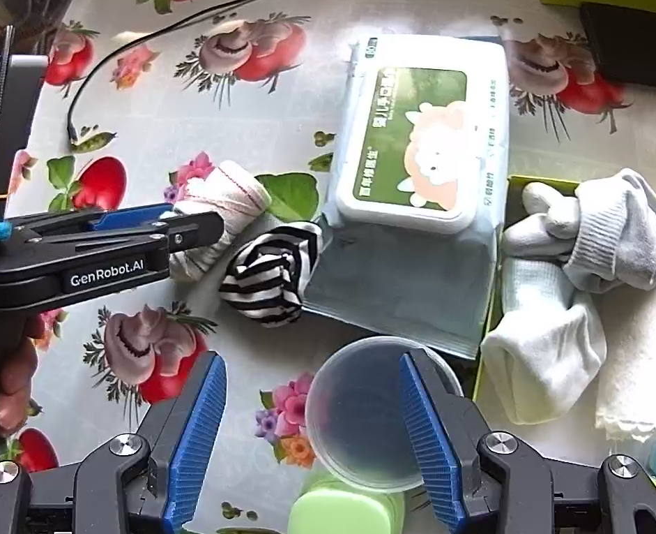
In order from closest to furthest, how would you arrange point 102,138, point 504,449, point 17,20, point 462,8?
1. point 504,449
2. point 462,8
3. point 102,138
4. point 17,20

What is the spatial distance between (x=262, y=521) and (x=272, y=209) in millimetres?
204

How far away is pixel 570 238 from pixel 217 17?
0.351 meters

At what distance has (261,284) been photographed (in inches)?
9.65

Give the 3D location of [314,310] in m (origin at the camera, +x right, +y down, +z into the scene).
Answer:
(-0.007, 0.023, 0.229)

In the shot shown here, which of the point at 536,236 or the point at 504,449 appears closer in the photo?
the point at 504,449

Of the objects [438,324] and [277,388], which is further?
[277,388]

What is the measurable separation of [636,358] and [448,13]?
27.4cm

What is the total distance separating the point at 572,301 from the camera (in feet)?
0.608

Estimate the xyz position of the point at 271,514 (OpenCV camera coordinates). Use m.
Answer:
(-0.034, 0.155, 0.235)

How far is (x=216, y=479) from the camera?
0.249m

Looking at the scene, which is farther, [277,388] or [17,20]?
[17,20]

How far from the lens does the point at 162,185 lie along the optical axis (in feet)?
1.024

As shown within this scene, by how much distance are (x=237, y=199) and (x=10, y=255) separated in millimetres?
138

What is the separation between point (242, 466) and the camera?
247 mm

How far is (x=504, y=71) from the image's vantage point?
0.201m

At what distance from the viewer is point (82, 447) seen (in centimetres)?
28.1

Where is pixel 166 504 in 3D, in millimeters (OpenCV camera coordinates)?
(-30, 45, 68)

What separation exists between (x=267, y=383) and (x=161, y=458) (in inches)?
7.23

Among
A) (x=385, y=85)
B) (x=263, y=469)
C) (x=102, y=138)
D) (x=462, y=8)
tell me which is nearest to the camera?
(x=385, y=85)

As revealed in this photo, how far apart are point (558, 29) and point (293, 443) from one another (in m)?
0.349

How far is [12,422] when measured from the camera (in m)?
0.157

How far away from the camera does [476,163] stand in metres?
0.186
